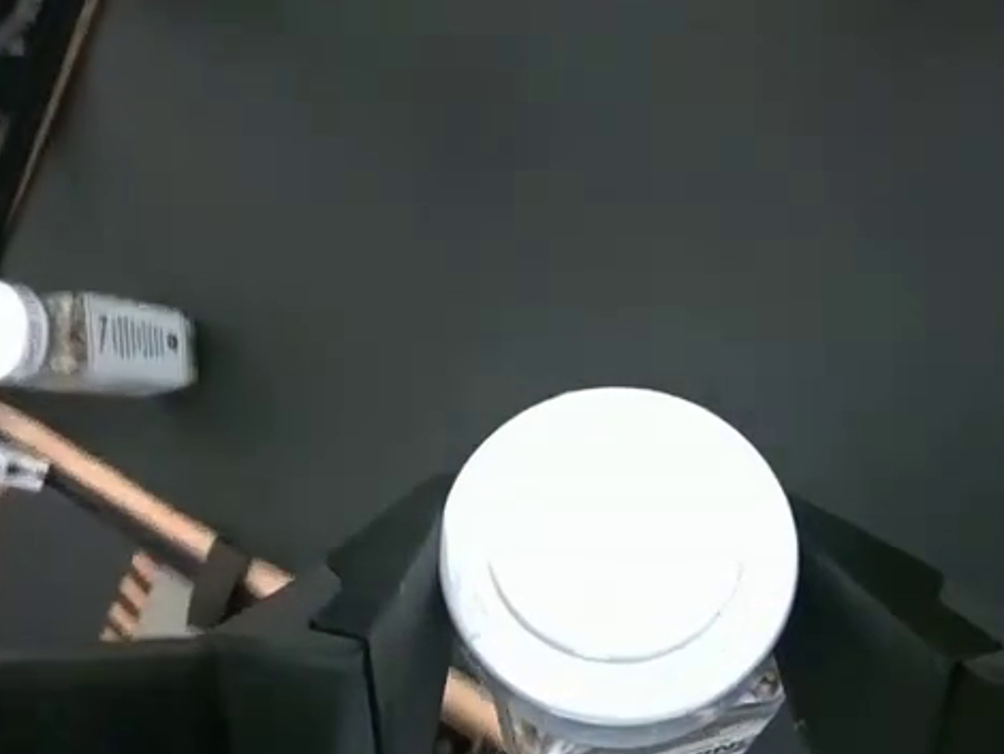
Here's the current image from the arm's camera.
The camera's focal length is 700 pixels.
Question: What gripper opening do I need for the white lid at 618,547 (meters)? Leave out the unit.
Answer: 0.043

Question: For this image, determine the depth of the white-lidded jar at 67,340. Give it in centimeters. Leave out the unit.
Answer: 33.6

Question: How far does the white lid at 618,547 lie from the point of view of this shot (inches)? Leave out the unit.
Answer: 3.3

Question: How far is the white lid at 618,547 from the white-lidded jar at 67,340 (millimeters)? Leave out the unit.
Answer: 354

